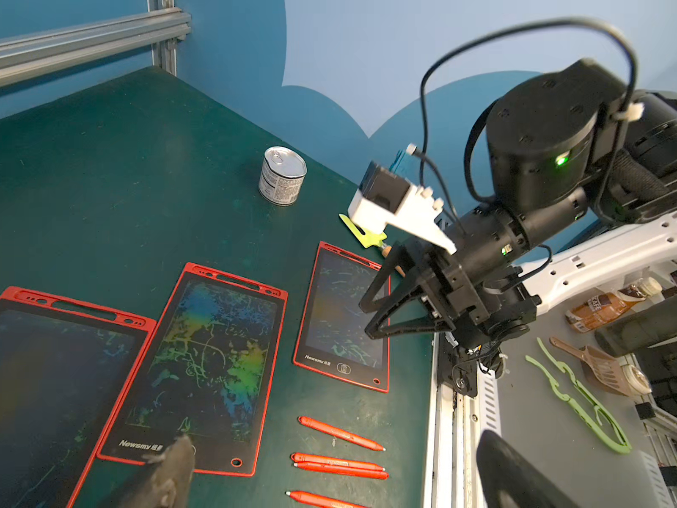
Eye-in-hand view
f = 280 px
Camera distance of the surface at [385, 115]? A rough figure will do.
That's 23 in.
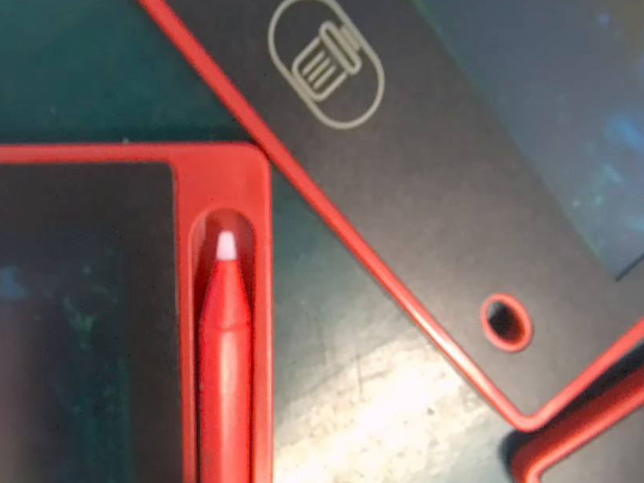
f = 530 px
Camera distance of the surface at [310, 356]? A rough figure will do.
That's 4 in.
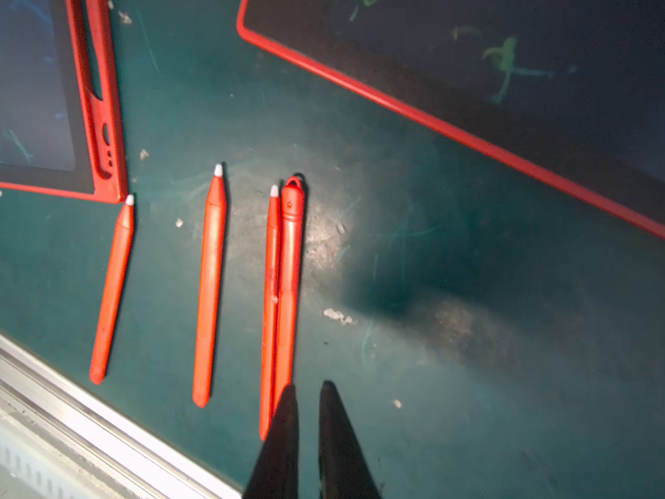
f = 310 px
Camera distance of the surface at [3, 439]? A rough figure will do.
That's 9 in.
